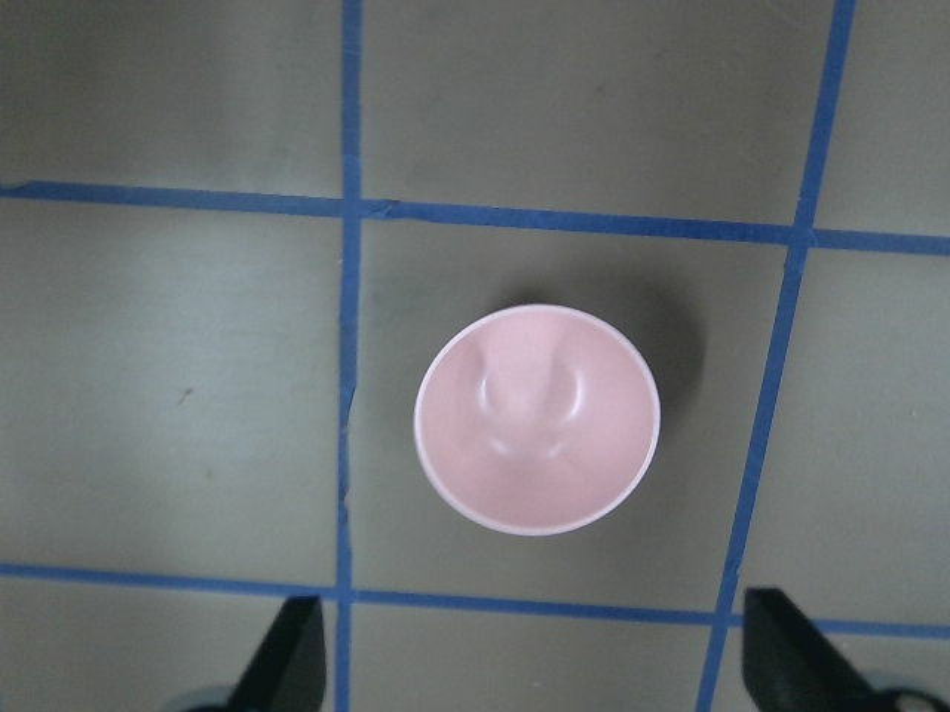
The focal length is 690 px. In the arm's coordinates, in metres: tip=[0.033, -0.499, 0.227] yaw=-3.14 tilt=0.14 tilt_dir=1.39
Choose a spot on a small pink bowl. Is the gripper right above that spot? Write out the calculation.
Small pink bowl: pixel (539, 401)
Going straight down, the gripper lands at: (512, 364)
Gap right in the picture ≈ 0.015 m
Gap up in the picture ≈ -0.023 m
Picture right, in the arm's axes = (cos(yaw), sin(yaw)) = (cos(-3.14), sin(-3.14)) = (-1.000, -0.002)
Picture up, in the arm's axes = (-sin(yaw), cos(yaw)) = (0.002, -1.000)
Move = gap right × picture right + gap up × picture up = 0.015 × (-1.000, -0.002) + (-0.023) × (0.002, -1.000) = (-0.015, 0.023) m
Goal = tip + move = (0.033, -0.499) + (-0.015, 0.023) = (0.018, -0.476) m
Length of the move = √((-0.015)² + 0.023²) = 0.027 m
Lined up (within 0.02 m)? 0.027 ≥ 0.02, so no
